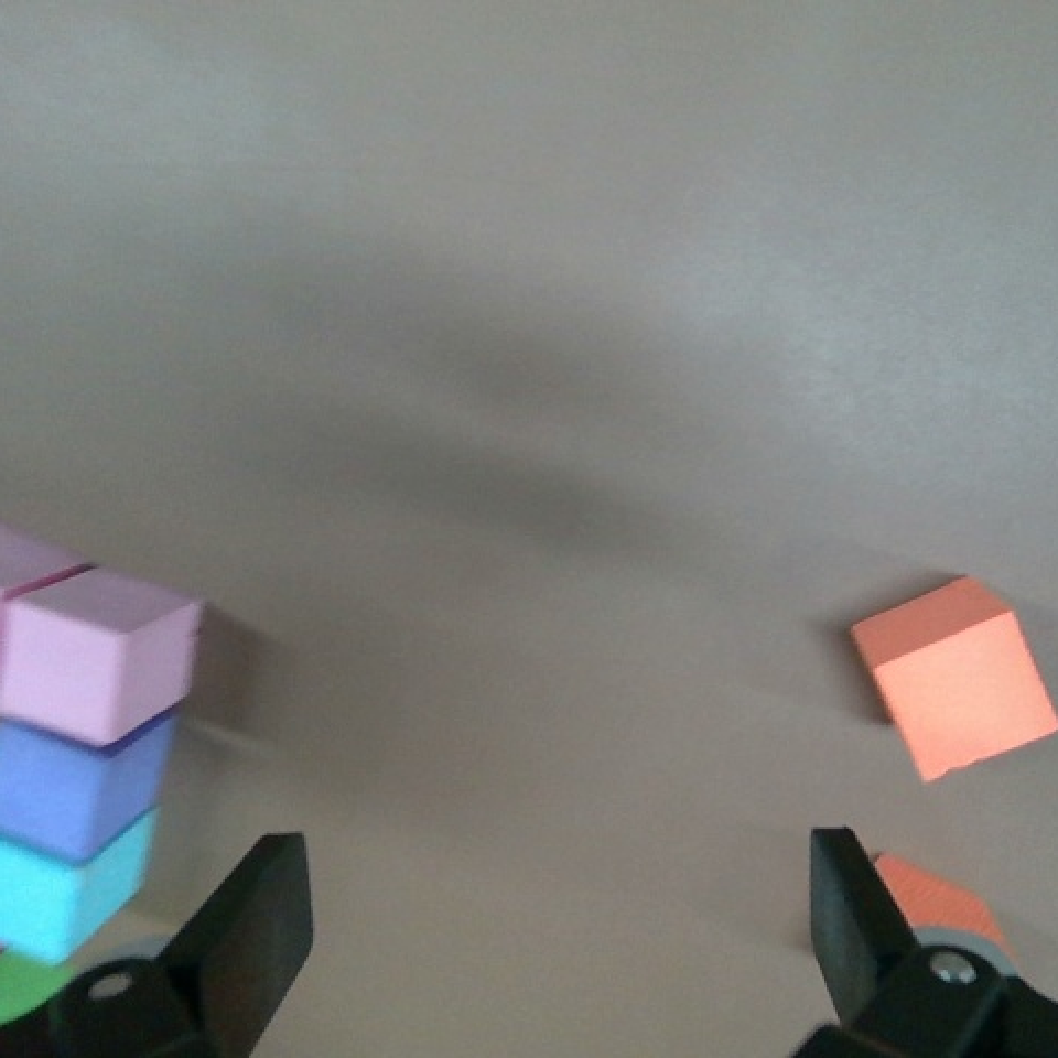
### Using depth, how far is the pale pink block @ [100, 644] from the small matte purple foam cube @ [62, 794]? (in inches) Round it.
Straight-line distance, the pale pink block @ [100, 644] to the small matte purple foam cube @ [62, 794]: 4 inches.

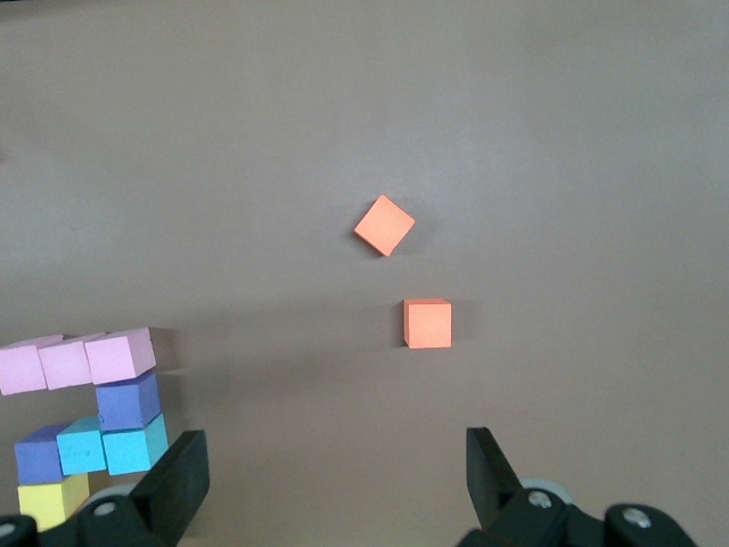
### Using depth, how far is the orange cube @ [385, 222] from the small matte purple foam cube @ [130, 405]? (in inches) Round it.
Straight-line distance, the orange cube @ [385, 222] to the small matte purple foam cube @ [130, 405]: 17 inches.

